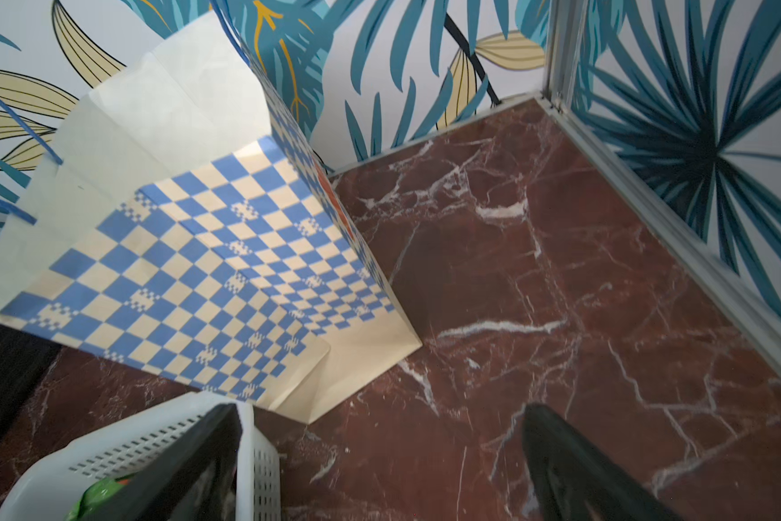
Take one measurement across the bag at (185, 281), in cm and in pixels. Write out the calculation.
Real size ≈ 30.8 cm
Opposite edges: (71, 112), (272, 410)
Size in the image = sqrt((272 - 71)^2 + (410 - 112)^2) = 359 px
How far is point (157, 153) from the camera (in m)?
0.309
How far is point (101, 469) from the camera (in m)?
0.305
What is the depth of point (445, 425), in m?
0.298
